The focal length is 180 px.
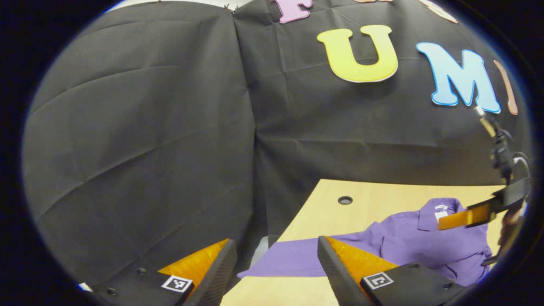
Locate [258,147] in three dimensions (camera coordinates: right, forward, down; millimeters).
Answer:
(-86, 1096, -40)

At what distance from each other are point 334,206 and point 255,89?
853 mm

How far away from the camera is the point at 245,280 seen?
318 mm

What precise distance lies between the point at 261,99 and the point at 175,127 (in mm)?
533

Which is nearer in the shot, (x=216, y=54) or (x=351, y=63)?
(x=351, y=63)

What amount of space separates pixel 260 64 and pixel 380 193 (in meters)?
1.006

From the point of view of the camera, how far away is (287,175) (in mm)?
1020

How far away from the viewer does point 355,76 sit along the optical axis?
632 mm

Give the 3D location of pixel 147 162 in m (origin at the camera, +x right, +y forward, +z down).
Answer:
(-0.502, 0.563, 0.035)

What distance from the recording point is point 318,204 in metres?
0.648

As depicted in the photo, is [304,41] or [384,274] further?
[304,41]

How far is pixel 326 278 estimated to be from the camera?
291mm

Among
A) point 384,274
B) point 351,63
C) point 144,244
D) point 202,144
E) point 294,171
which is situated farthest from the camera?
point 294,171

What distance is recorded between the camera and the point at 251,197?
1.083 m

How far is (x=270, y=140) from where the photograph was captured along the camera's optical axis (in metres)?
1.026

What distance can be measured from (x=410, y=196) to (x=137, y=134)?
114.0cm

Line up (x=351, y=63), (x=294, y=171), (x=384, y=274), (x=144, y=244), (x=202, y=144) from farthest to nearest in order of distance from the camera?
(x=294, y=171), (x=202, y=144), (x=351, y=63), (x=144, y=244), (x=384, y=274)

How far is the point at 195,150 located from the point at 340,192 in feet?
2.309

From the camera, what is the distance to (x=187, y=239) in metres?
0.668

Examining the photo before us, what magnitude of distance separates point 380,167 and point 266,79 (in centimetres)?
81.1

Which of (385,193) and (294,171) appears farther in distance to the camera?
(294,171)

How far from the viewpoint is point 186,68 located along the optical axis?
690 millimetres

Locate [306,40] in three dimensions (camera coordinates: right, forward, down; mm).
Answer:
(175, 711, -678)
